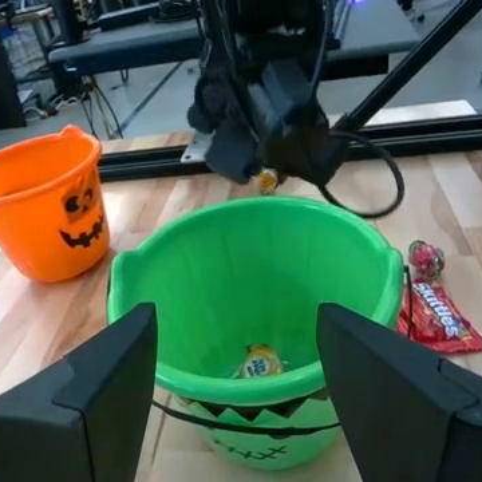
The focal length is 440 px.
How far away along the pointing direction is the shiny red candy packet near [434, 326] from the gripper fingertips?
20.4 centimetres.
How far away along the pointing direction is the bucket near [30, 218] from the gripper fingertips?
31.8 centimetres.
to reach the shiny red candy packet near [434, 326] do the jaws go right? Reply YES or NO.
YES.
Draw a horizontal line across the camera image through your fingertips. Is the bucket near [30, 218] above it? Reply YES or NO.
YES.
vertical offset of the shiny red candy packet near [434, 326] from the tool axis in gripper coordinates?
Down: 12.2 centimetres.
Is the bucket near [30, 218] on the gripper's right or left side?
Left.
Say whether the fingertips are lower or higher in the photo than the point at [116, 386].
Higher.
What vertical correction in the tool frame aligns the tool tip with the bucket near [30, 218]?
Down: 6.8 centimetres.
